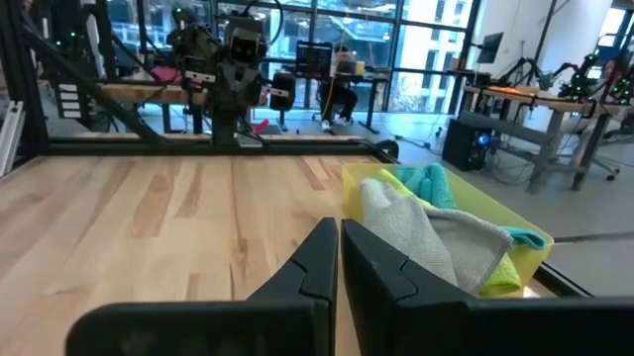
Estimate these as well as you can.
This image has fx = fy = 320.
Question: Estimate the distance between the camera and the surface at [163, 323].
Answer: It's about 0.04 m away.

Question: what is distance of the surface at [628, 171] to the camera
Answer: Roughly 3.74 m.

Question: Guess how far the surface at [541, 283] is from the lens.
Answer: Looks like 0.38 m.

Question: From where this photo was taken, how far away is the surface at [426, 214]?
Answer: That's 0.32 m.

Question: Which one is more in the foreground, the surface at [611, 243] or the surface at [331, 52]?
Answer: The surface at [611, 243] is nearer.

